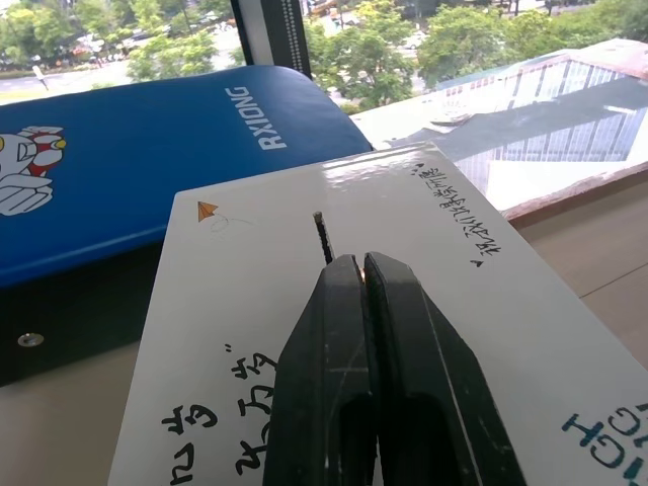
The distance from the surface at 196,112 to the surface at 20,225 is 132 mm.
In this image, the depth of the surface at 20,225 is roughly 192 mm.
Looking through the camera, the surface at 88,271 is about 203 mm away.
As far as I can tell, the surface at 518,447 is 87 mm from the camera.
Of the surface at 469,148 and the surface at 461,298, the one sitting further away is the surface at 469,148.
As far as I can tell, the surface at 196,112 is 278 mm from the camera.
The z-distance from the camera to the surface at 188,359 is 105 mm.
